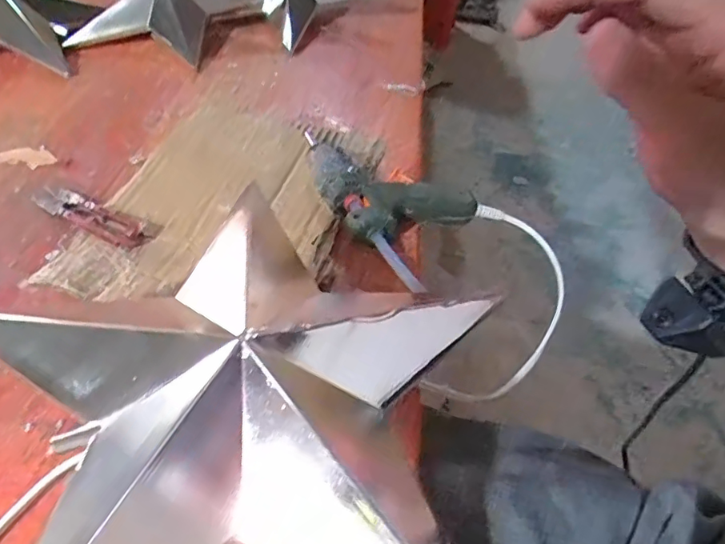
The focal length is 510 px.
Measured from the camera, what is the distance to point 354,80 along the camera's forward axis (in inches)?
22.20

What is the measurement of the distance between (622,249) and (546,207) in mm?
324

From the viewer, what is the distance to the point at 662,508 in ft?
1.17

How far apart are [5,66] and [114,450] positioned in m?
0.52

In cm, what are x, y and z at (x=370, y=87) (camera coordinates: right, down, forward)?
(0.9, -19.5, 54.5)

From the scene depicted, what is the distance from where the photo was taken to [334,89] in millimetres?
564

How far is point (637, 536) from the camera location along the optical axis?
13.49 inches

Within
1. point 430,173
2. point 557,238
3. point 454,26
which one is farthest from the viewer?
point 454,26

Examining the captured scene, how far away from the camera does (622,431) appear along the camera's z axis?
44.27 inches

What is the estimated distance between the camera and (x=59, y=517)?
179 mm

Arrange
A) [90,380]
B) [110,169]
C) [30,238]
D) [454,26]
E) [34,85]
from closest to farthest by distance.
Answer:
[90,380], [30,238], [110,169], [34,85], [454,26]

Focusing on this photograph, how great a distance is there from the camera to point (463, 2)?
1923 millimetres

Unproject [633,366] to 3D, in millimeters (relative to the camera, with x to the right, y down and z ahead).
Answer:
(631, 221, 1199)

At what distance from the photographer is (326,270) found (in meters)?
0.36

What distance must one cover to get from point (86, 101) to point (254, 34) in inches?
8.68

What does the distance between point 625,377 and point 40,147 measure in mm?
1208

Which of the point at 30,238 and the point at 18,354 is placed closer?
the point at 18,354

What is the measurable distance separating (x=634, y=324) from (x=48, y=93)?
1257mm

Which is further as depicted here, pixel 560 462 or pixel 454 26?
pixel 454 26

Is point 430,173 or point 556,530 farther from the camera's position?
point 430,173

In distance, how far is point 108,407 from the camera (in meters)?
0.20

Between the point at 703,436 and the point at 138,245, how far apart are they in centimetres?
122.0

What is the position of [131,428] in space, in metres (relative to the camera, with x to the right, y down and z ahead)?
(-0.087, 0.059, 0.194)
